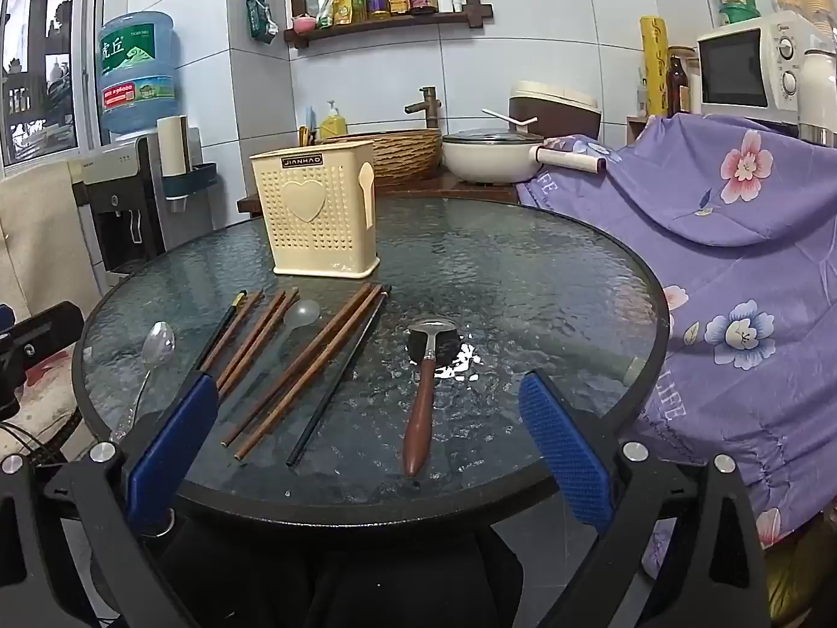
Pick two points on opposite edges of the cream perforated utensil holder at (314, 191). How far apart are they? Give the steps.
Real size: about 15.7 cm
Edges: (311, 146), (320, 275)
Size in pixels = sqrt((320 - 311)^2 + (275 - 146)^2) = 129 px
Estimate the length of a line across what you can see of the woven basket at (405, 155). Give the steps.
Real size: about 14.2 cm
Edges: (382, 132), (386, 184)
Size in pixels = sqrt((386 - 382)^2 + (184 - 132)^2) = 52 px
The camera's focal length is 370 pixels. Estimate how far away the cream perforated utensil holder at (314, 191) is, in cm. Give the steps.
Depth = focal length * real size / size in pixels = 370 * 15.7 / 129 = 45.0 cm
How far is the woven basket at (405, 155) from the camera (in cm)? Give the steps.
Depth = focal length * real size / size in pixels = 370 * 14.2 / 52 = 101.0 cm
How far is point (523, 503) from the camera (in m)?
0.158
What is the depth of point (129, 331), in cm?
36.5
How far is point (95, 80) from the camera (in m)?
0.950
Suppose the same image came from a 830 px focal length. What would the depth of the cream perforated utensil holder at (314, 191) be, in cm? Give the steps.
Depth = focal length * real size / size in pixels = 830 * 15.7 / 129 = 101.0 cm
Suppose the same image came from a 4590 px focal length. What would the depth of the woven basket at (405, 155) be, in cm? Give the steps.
Depth = focal length * real size / size in pixels = 4590 * 14.2 / 52 = 1253.4 cm
